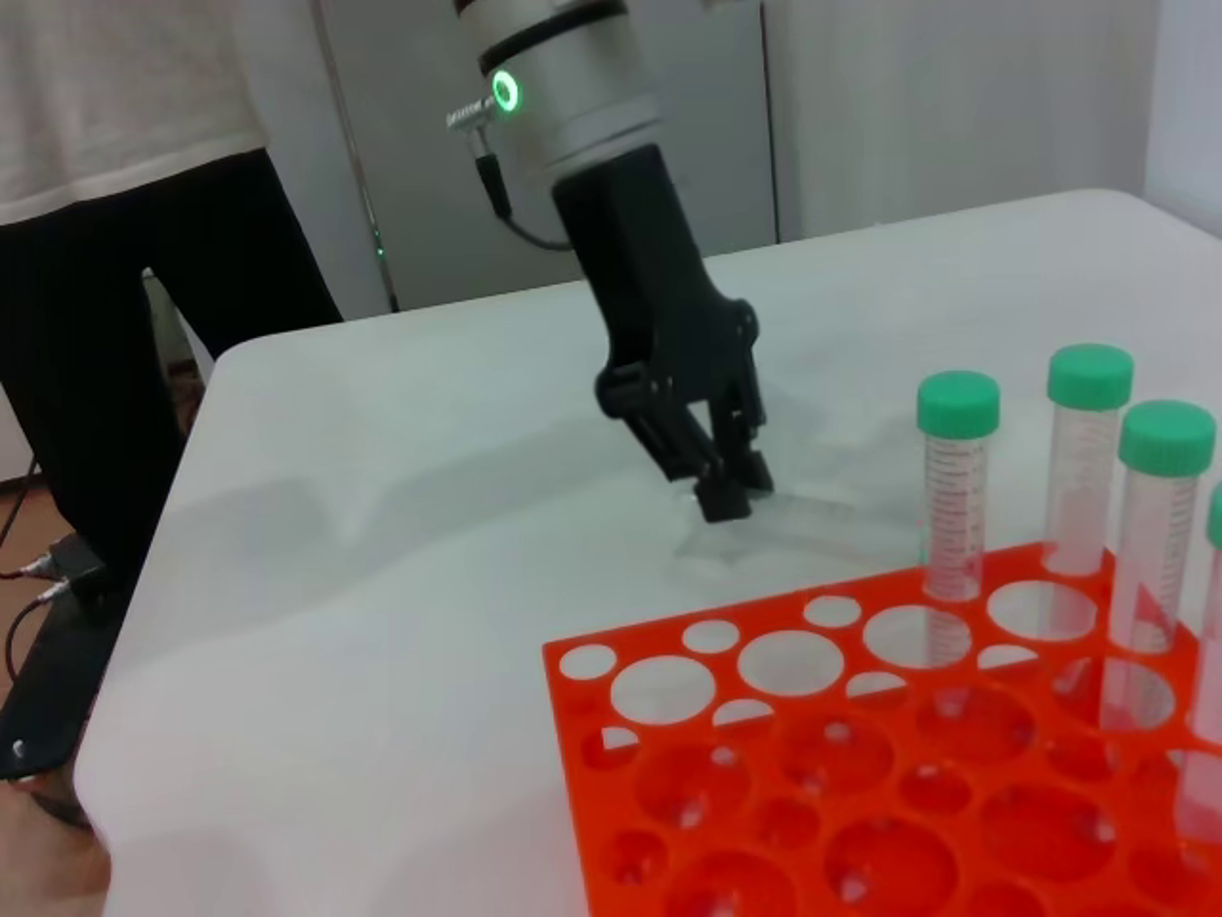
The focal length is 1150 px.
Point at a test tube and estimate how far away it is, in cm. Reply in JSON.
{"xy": [957, 402], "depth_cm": 29.0}
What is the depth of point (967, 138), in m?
1.117
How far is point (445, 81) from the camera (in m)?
1.907
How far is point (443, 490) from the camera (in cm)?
55.6
